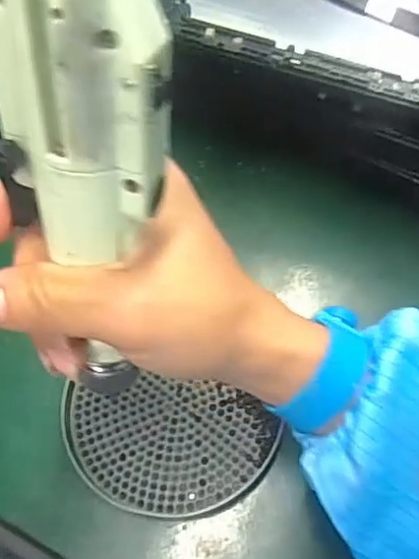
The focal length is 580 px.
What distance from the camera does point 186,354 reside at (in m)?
0.198

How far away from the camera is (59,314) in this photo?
18.3 cm

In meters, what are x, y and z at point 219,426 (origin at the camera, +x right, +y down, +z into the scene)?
(0.006, 0.078, 0.309)

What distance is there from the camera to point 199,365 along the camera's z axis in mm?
205

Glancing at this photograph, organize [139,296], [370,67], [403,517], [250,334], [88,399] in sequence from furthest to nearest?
1. [88,399]
2. [370,67]
3. [403,517]
4. [250,334]
5. [139,296]

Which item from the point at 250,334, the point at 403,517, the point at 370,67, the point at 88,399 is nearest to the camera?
the point at 250,334

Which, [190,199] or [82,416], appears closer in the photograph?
[190,199]

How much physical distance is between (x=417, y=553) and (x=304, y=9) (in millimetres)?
270

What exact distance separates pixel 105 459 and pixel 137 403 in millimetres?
32

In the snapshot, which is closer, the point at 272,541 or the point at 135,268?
the point at 135,268

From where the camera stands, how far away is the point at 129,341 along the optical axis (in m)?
0.186

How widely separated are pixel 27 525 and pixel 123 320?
180 millimetres

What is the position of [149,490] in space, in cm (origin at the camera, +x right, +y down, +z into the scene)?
(-3.0, 10.7, 29.8)

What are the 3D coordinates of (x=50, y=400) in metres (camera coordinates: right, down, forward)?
(-0.084, 0.065, 0.319)

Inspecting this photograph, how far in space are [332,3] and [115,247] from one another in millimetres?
207

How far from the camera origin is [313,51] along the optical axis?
29.4 cm

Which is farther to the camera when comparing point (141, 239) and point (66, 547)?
point (66, 547)

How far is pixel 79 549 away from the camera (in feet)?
0.966

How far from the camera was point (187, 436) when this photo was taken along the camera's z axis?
0.308 meters

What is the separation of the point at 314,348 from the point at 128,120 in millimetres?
113

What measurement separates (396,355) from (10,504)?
0.220 meters

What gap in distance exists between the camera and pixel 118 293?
0.182 metres

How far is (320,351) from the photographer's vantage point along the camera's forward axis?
0.219 m
